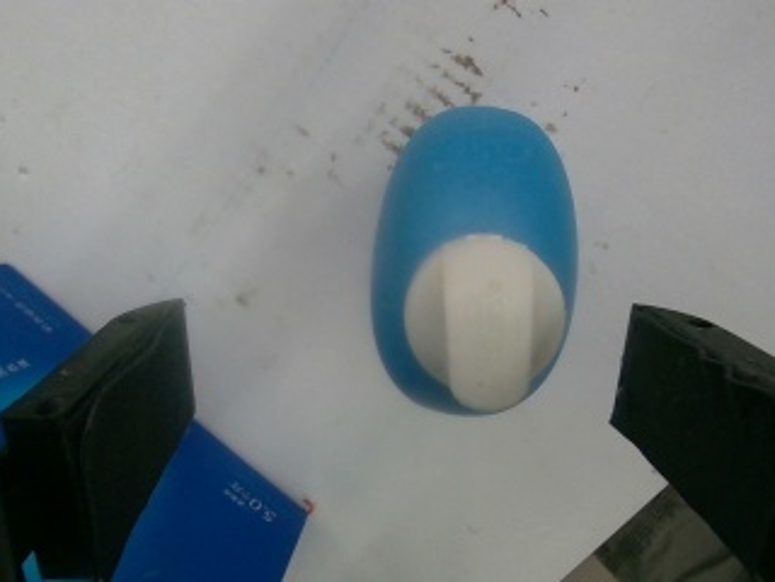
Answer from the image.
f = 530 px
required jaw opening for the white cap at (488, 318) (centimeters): 3.2
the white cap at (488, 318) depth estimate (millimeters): 101
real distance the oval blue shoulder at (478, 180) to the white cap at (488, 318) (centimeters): 3.9
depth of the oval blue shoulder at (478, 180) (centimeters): 12.4
